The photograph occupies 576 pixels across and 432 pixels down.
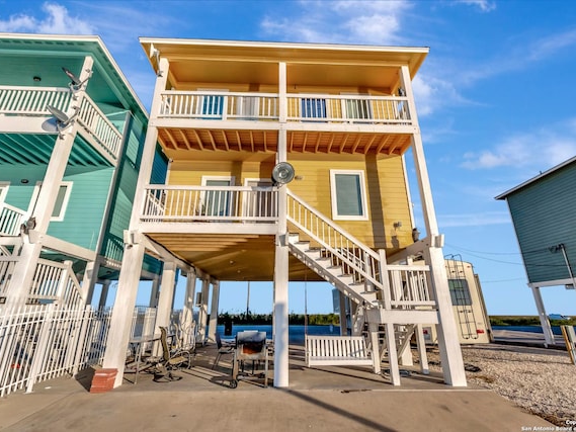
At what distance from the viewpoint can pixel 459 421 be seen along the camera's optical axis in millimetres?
4387

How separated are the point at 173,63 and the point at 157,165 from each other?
5616 mm

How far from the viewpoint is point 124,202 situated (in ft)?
37.6

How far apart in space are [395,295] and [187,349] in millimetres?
6163

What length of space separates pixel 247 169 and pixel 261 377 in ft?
21.8

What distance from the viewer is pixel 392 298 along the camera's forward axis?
700 cm

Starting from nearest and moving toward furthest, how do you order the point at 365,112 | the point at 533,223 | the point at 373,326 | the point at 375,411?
the point at 375,411 < the point at 373,326 < the point at 365,112 < the point at 533,223

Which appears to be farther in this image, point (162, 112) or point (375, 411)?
point (162, 112)

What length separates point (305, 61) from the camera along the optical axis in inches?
364

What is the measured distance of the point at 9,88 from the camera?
27.2 feet

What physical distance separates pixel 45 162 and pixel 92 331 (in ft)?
23.9

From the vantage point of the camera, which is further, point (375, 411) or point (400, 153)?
point (400, 153)

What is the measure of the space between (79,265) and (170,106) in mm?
7464

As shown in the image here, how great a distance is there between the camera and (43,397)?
5.21 metres

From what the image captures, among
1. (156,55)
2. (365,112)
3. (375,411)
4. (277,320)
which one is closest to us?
(375,411)

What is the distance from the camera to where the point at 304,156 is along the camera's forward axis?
9930 millimetres

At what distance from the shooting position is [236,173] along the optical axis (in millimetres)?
9772

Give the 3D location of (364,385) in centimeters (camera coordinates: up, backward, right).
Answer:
(-383, -603, 173)

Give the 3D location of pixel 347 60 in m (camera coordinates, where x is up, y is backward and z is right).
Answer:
(5.44, -9.32, 2.08)

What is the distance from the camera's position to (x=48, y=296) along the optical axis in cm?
766

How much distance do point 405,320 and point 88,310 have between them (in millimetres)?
8401

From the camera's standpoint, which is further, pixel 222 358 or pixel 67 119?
pixel 222 358

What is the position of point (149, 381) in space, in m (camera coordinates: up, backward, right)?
(-3.96, -6.31, -3.31)
